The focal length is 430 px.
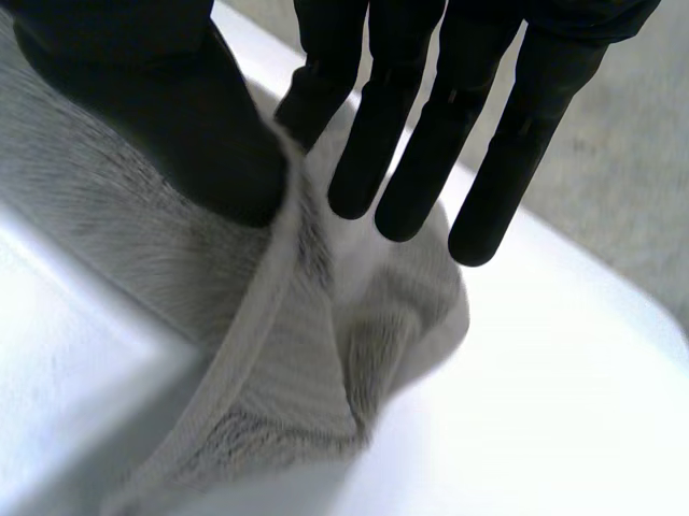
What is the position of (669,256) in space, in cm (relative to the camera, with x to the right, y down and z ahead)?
(42.6, 0.2, 54.6)

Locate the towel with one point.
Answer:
[270, 356]

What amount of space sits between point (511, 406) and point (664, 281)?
0.457m

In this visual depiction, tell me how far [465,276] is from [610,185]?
0.340m

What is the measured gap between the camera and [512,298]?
0.357 m

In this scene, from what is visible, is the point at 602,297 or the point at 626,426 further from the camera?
the point at 602,297

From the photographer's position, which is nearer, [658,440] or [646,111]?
[658,440]

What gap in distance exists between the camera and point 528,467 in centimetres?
21.7

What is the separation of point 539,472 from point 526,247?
11.87 inches

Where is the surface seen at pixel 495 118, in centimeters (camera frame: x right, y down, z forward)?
(21.1, -18.5, 57.5)

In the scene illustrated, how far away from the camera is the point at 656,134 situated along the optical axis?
0.506 meters

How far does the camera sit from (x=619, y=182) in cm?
53.9

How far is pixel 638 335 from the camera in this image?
436 millimetres

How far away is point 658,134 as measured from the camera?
505 mm

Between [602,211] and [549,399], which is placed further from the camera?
[602,211]

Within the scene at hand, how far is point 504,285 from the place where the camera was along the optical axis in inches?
14.45

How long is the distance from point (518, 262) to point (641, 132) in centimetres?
25.9

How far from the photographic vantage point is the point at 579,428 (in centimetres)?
26.3
